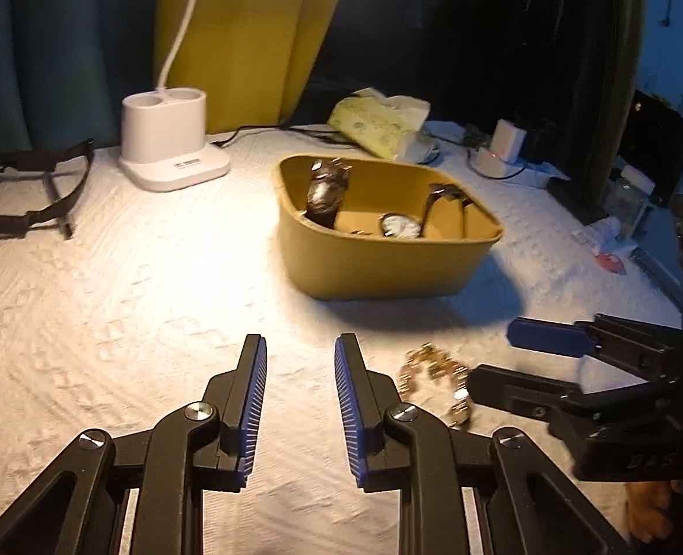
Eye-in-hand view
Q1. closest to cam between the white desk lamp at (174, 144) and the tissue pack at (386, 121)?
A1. Between the white desk lamp at (174, 144) and the tissue pack at (386, 121), the one that comes first in depth is the white desk lamp.

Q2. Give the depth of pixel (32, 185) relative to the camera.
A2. The camera sees pixel (32, 185) at a depth of 0.239 metres.

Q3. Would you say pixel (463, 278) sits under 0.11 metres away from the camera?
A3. No

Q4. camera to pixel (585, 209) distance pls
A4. Pixel (585, 209) is at a depth of 0.448 metres.

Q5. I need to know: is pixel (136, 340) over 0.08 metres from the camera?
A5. Yes

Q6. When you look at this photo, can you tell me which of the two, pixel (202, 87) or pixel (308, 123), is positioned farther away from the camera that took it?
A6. Comparing pixel (308, 123) and pixel (202, 87), the more distant object is pixel (308, 123).

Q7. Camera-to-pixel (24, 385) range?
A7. From where the picture was taken, pixel (24, 385) is about 0.121 metres away.

